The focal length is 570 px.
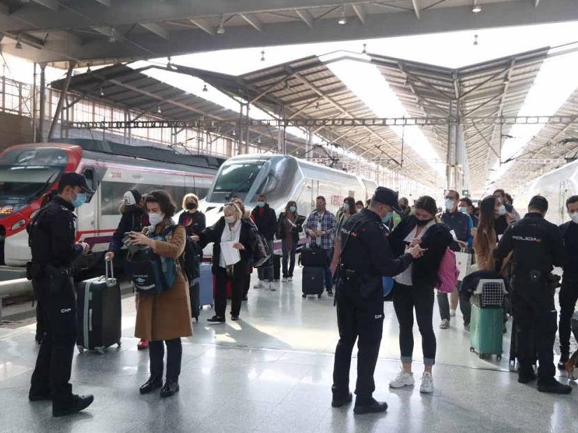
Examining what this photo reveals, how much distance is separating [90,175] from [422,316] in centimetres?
846

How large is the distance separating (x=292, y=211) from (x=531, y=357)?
21.9 feet

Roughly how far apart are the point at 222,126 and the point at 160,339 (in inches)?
1248

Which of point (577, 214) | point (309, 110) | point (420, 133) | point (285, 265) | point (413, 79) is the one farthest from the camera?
point (420, 133)

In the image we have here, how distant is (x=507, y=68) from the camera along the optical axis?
19977mm

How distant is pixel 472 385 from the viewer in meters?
4.72

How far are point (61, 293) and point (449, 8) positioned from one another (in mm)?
14846

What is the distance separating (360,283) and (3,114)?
74.2ft

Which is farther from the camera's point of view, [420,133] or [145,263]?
[420,133]

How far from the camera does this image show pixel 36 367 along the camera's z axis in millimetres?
4292

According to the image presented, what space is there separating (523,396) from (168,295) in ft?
9.54

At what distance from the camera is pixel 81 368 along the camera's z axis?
508 cm

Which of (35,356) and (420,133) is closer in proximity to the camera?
(35,356)

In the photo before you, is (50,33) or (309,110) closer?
(50,33)

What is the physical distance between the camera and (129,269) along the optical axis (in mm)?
4227

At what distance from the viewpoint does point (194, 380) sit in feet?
15.7

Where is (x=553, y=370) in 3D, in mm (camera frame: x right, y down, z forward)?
(2158, 1259, 4599)

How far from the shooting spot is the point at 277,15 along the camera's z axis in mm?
17192

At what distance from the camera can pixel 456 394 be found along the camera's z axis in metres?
4.50

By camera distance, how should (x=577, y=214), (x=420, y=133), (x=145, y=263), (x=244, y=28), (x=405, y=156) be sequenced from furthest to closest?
(x=405, y=156) > (x=420, y=133) > (x=244, y=28) > (x=577, y=214) > (x=145, y=263)

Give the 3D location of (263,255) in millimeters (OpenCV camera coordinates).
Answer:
(-331, 507, 7287)

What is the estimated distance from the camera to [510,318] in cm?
731

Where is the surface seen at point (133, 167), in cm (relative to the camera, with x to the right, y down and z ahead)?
(-346, -110, 1269)
